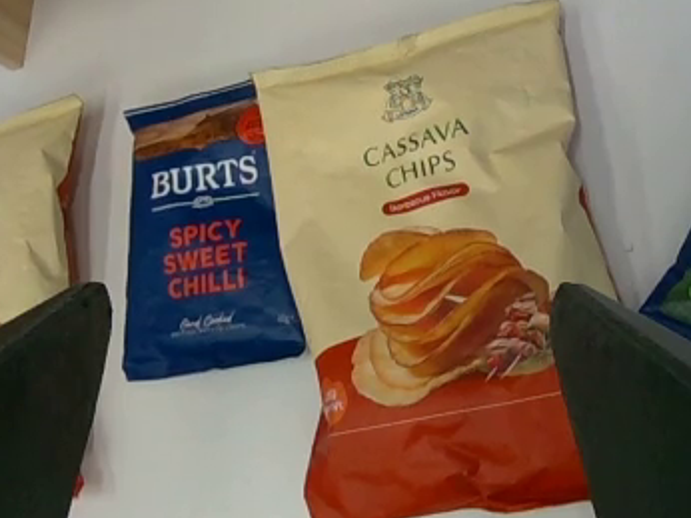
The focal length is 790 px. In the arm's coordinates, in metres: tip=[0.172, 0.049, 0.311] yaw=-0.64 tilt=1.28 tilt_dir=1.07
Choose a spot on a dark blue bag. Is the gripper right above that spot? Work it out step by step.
Dark blue bag: at (210, 297)
Going straight down, the gripper lands at: (576, 426)
Offset right in the picture ≈ -0.214 m
Offset up in the picture ≈ 0.087 m
Picture right, in the arm's axes = (cos(yaw), sin(yaw)) = (cos(-0.64), sin(-0.64)) = (0.802, -0.597)
Picture up, in the arm's axes = (-sin(yaw), cos(yaw)) = (0.597, 0.802)
Move = offset right * picture right + offset up * picture up = -0.214 * (0.802, -0.597) + 0.087 * (0.597, 0.802) = (-0.120, 0.198) m
Target = tip + move = (0.172, 0.049) + (-0.120, 0.198) = (0.052, 0.247) m
Distance to move = sqrt((-0.120)^2 + 0.198^2) = 0.232 m
Lined up (within 0.02 m)? 0.232 >= 0.02, so no
